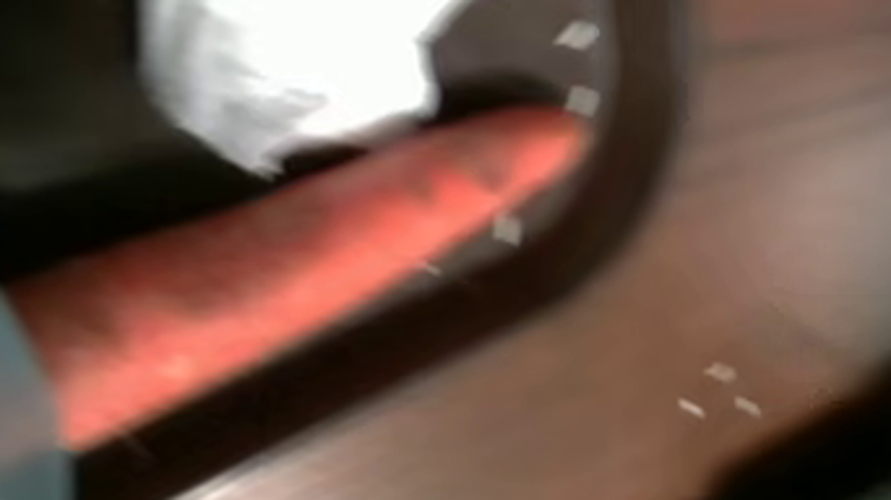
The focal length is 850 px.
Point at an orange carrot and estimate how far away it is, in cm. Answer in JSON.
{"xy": [170, 311], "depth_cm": 14.2}
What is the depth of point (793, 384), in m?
0.28
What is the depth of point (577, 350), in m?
0.22
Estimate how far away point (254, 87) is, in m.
0.15
